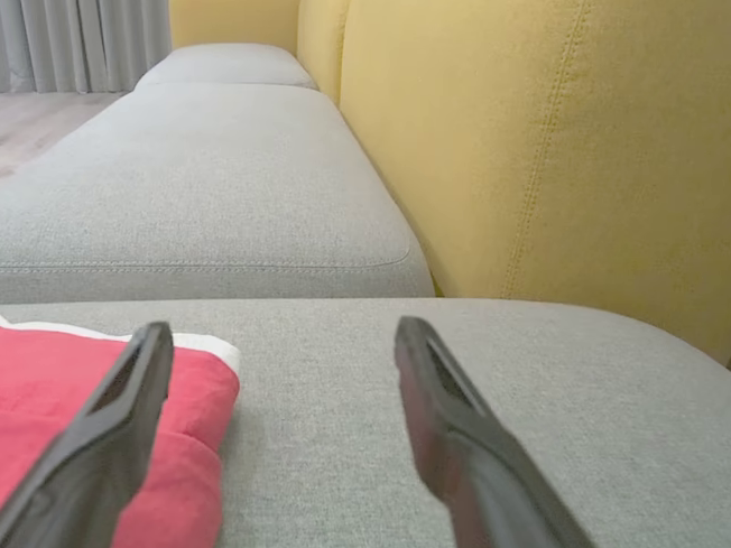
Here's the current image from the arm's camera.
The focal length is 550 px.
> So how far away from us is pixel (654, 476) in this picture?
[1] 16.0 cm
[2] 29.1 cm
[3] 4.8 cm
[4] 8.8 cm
2
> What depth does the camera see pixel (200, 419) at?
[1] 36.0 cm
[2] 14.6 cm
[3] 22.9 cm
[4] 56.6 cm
3
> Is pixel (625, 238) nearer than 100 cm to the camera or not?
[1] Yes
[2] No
1
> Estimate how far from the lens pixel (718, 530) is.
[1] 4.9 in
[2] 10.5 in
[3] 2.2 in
2
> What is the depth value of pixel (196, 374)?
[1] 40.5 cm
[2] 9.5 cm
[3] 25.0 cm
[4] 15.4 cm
3
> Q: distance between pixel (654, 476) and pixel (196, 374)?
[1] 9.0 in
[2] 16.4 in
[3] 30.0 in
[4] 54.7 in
1
